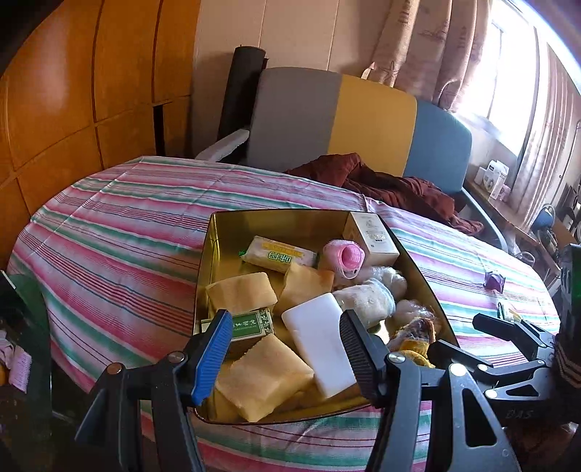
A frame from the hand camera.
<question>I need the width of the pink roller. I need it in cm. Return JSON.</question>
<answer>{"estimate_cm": 5.4}</answer>
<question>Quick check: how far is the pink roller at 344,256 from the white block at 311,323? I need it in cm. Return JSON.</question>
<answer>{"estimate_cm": 10.1}</answer>
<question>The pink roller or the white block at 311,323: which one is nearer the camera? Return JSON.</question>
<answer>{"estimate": "white block"}</answer>
